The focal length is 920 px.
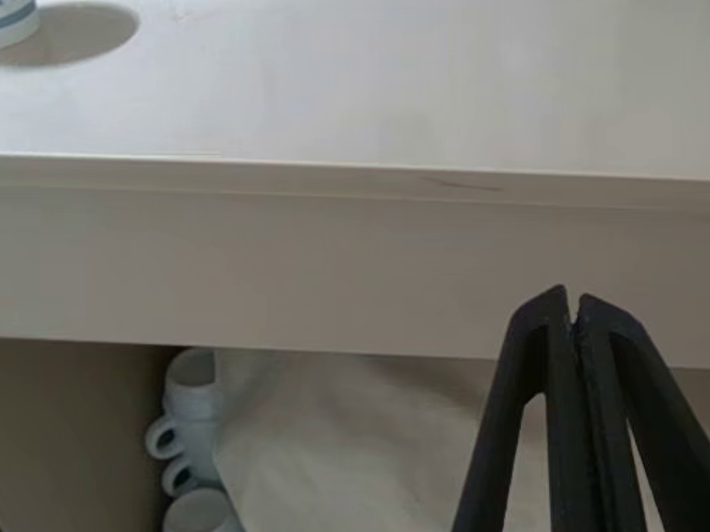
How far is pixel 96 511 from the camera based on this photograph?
69.5 cm

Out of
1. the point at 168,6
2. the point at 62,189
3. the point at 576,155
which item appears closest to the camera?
the point at 576,155

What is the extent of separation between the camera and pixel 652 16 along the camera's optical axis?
1.494 feet

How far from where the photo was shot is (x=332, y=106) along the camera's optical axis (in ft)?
1.332

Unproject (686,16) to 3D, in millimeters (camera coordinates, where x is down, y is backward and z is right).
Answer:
(-127, -456, 168)

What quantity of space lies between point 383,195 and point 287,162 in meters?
0.039

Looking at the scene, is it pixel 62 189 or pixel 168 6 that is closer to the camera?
pixel 62 189

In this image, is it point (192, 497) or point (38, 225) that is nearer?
point (38, 225)

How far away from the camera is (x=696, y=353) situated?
0.393 metres

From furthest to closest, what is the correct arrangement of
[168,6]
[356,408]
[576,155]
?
[356,408] > [168,6] > [576,155]

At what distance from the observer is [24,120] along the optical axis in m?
0.418

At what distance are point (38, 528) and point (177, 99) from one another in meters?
0.339

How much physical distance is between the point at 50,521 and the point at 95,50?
326 mm

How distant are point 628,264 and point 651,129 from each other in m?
0.056

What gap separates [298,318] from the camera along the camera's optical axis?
42.4 centimetres

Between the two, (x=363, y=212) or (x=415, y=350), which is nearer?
(x=363, y=212)

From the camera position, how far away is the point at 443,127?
383 mm

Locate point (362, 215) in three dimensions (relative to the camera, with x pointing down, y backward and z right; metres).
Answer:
(-0.021, -0.380, 0.004)

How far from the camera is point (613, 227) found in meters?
0.359

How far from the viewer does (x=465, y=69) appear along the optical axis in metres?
0.424

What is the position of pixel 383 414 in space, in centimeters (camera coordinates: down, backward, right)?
(10.9, -68.1, 2.2)

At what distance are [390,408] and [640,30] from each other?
0.343 metres

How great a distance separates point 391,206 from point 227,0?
19.1 cm
